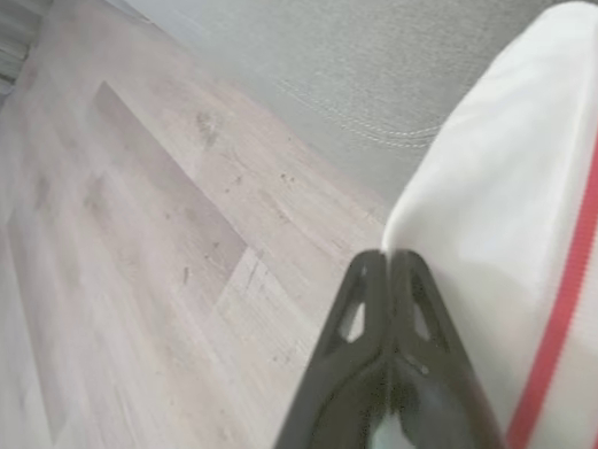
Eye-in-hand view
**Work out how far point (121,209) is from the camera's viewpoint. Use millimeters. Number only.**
1522

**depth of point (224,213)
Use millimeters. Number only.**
1138

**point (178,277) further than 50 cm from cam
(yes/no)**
Yes.

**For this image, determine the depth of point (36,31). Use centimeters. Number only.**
301.4

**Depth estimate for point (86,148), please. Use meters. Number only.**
1.876

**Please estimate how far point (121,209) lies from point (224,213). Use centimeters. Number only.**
49.1

